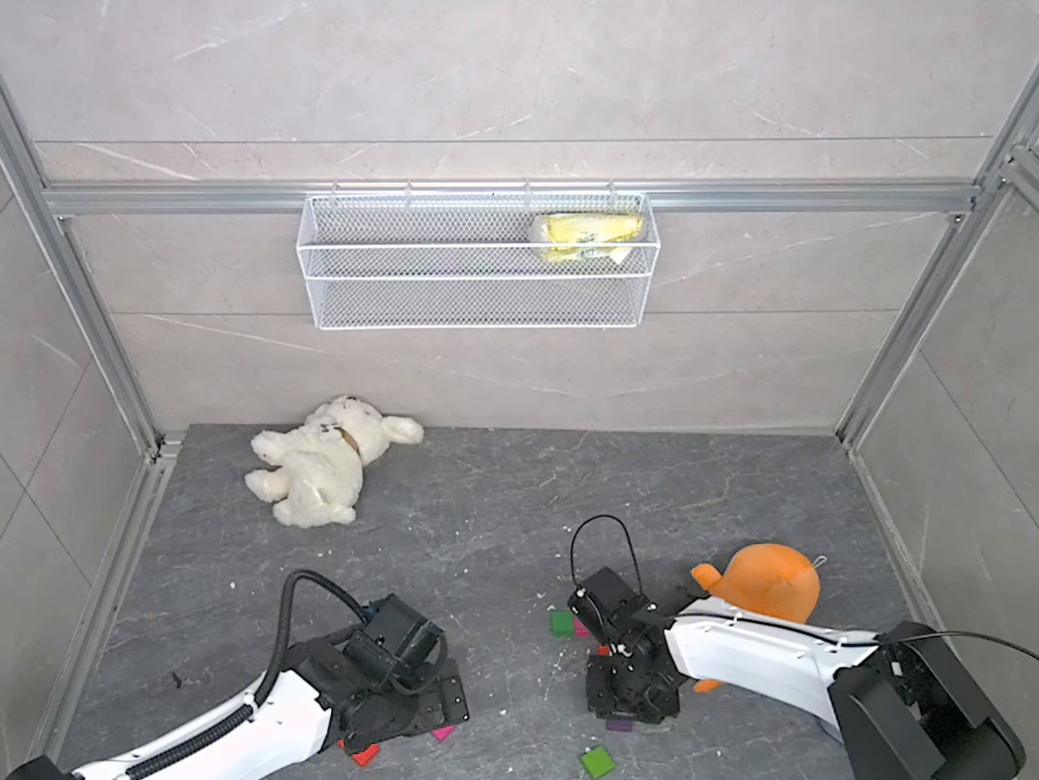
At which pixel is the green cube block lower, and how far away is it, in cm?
(599, 763), 87.7 cm
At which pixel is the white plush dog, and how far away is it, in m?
(314, 482), 1.044 m
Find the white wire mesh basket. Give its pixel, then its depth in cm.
(527, 260), 91.5 cm
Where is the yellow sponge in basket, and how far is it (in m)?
(563, 237), 0.870 m
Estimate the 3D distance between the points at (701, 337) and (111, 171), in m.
0.84
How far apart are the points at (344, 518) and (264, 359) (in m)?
0.29
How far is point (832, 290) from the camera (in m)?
1.06
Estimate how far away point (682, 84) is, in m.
0.84
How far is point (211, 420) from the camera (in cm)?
125.2
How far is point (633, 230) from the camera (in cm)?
86.1
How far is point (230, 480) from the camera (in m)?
1.18
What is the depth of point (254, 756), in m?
0.52
